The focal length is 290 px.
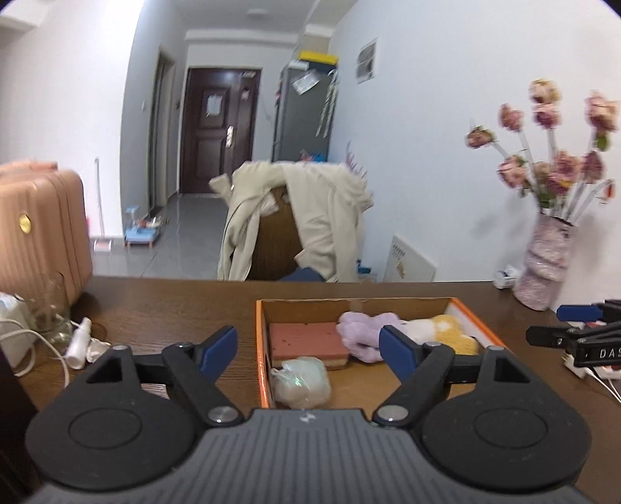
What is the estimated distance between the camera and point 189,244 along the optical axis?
2.621 m

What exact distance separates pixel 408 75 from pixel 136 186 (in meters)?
2.694

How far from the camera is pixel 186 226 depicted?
3.036m

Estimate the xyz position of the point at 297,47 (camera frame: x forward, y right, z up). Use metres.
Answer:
(3.296, -0.175, 2.980)

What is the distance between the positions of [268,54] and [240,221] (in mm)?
4064

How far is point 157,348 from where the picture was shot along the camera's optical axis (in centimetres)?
35.7

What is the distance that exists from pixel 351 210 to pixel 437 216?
422mm

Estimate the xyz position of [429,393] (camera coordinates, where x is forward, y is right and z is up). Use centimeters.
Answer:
(6.8, 3.2, -3.7)

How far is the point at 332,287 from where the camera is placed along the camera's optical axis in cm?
59.7

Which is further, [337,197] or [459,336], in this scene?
[337,197]

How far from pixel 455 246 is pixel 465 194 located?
0.717ft

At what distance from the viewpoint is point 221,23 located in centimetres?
291.5

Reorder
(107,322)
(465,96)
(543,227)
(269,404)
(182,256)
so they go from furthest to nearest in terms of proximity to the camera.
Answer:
(182,256), (465,96), (543,227), (107,322), (269,404)

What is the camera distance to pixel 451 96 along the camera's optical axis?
100.3cm

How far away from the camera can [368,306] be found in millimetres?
429

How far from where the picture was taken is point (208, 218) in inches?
133.68

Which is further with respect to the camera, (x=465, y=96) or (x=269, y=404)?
(x=465, y=96)

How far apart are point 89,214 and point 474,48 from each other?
10.252ft

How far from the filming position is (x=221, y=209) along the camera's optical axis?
373.3 centimetres

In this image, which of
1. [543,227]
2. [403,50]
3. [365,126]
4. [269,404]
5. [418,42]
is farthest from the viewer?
[365,126]

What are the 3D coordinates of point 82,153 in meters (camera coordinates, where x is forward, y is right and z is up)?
(1.906, -2.078, 0.957)

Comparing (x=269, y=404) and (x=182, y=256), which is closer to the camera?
(x=269, y=404)

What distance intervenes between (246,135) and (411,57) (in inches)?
135.12
